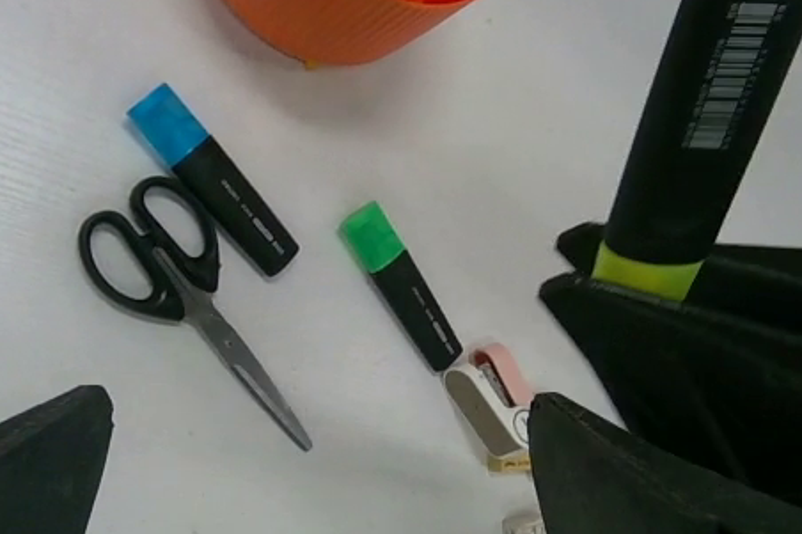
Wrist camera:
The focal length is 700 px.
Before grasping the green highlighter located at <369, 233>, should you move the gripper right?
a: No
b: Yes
b: Yes
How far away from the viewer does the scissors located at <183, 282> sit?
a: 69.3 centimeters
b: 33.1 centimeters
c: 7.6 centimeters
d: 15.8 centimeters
b: 33.1 centimeters
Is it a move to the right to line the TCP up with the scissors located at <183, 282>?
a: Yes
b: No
b: No
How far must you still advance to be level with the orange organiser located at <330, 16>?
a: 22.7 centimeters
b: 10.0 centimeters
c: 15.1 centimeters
a: 22.7 centimeters
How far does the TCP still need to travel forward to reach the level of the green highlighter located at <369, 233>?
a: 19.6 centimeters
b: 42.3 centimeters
a: 19.6 centimeters
